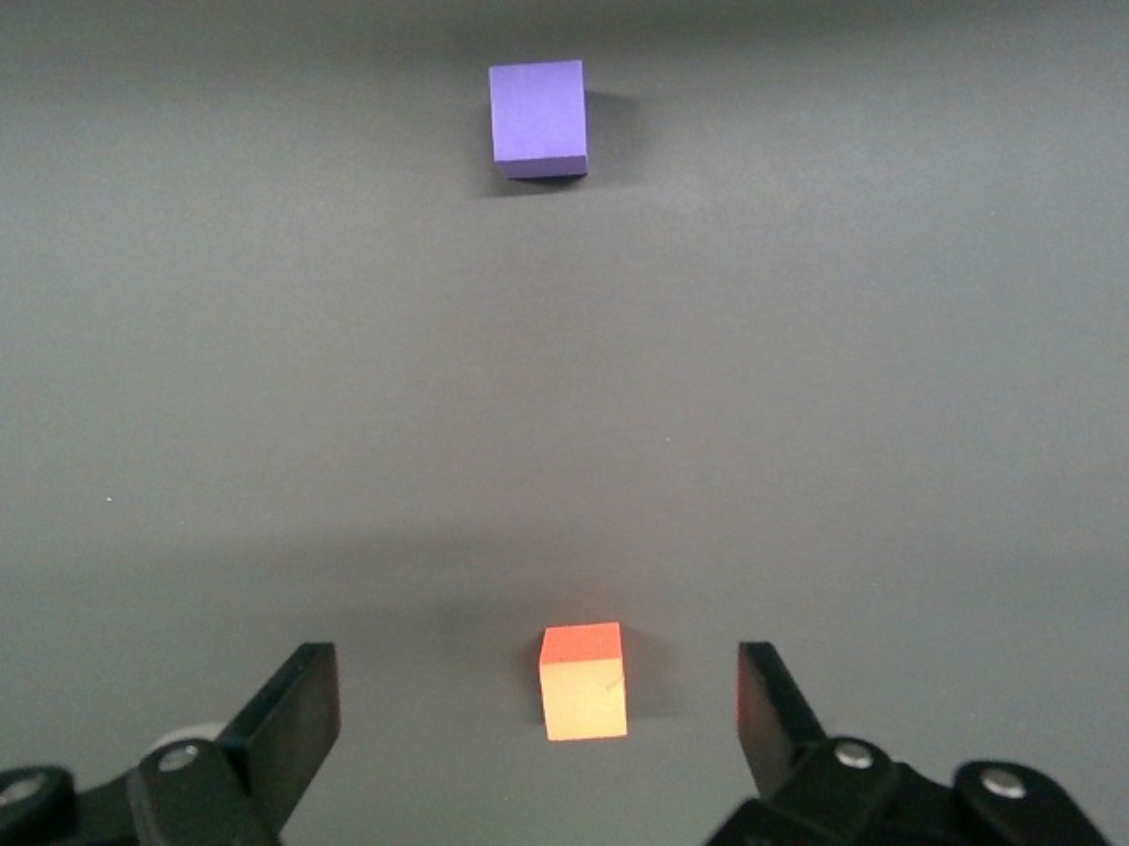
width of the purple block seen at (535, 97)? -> 6 cm
